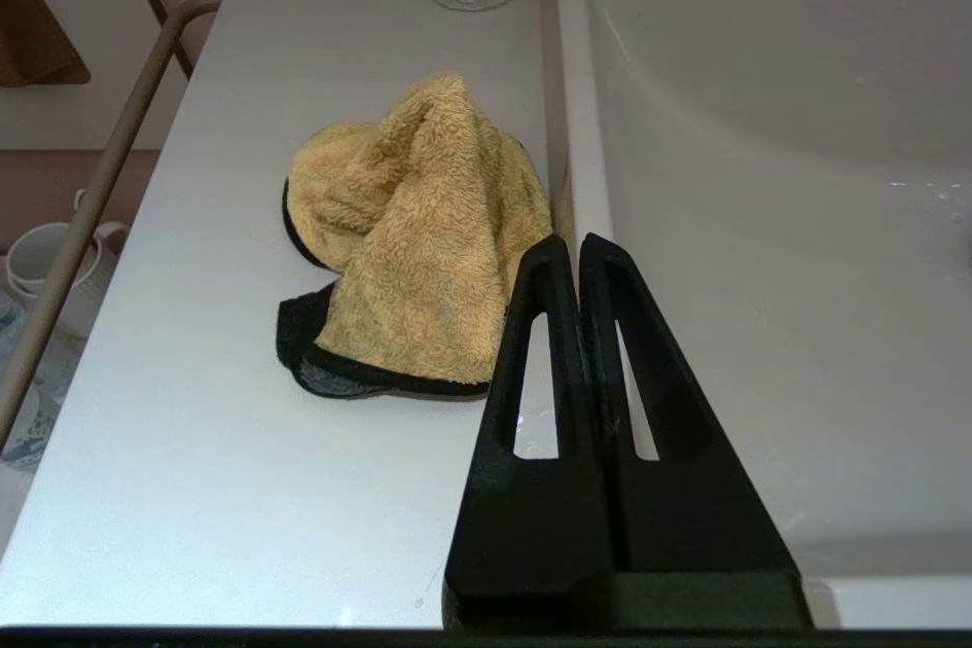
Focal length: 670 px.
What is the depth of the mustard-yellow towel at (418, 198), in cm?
27.2
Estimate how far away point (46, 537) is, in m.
0.259
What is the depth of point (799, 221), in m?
0.429
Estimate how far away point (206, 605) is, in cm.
24.4
